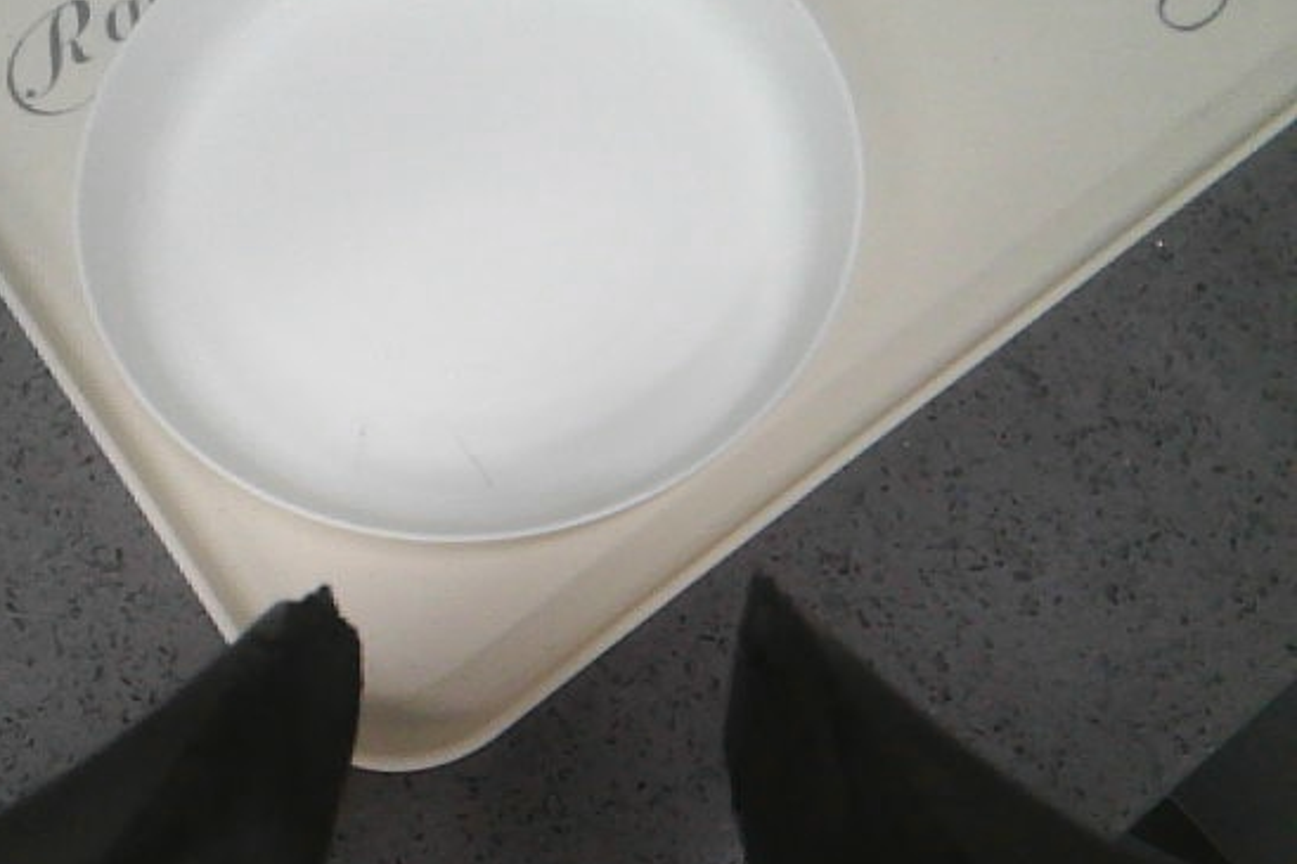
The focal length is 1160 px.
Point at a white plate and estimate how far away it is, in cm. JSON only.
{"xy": [469, 200], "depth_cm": 29.2}
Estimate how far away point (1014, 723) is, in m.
0.244
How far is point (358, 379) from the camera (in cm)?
27.5
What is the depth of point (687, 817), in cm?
23.9
